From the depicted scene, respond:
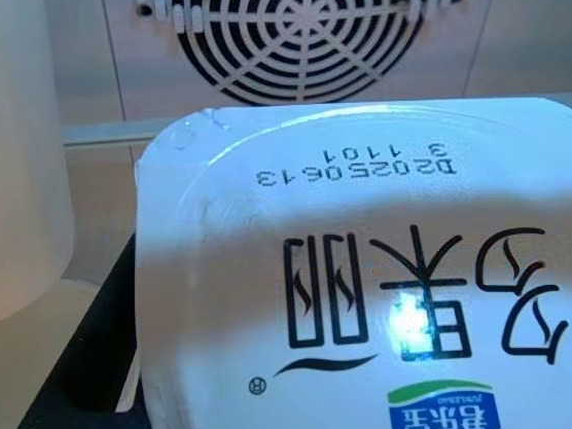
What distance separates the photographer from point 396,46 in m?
0.223

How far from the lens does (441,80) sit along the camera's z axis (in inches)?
9.23

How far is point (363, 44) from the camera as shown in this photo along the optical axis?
221 millimetres

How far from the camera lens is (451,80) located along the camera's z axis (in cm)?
23.5

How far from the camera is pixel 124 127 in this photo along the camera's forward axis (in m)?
0.252

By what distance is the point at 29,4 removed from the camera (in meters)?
0.128

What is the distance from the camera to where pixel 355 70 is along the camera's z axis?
0.229 m

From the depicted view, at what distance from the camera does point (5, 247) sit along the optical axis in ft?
0.481

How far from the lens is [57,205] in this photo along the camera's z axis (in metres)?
0.165
